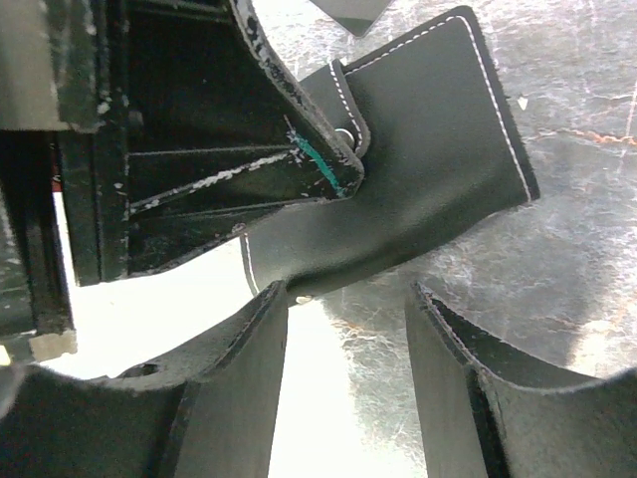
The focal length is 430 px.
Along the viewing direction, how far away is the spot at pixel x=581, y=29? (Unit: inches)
5.3 in

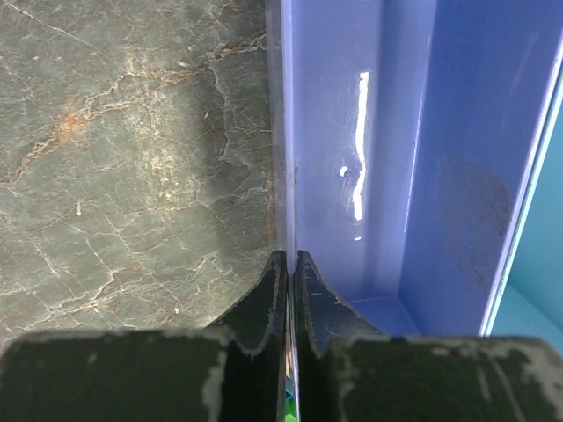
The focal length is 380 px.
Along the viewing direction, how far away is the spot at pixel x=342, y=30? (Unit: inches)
6.0 in

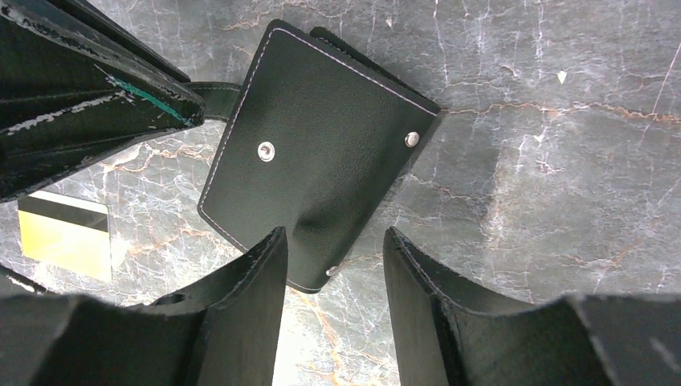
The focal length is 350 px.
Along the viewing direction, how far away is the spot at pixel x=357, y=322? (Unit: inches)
7.1 in

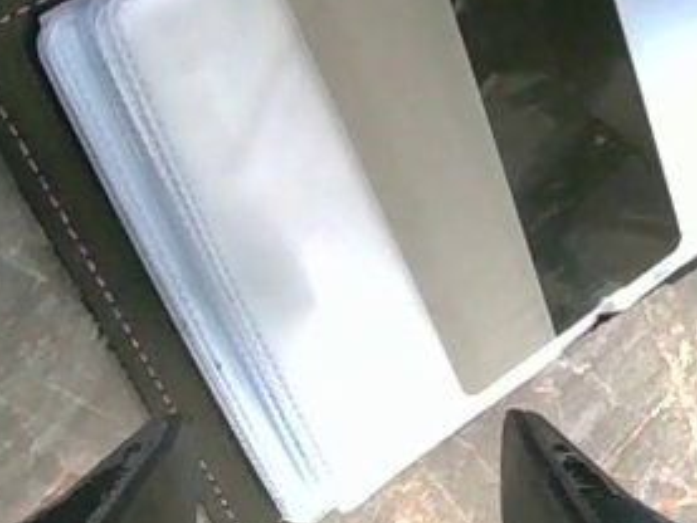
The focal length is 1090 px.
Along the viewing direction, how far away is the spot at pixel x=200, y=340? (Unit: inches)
6.8 in

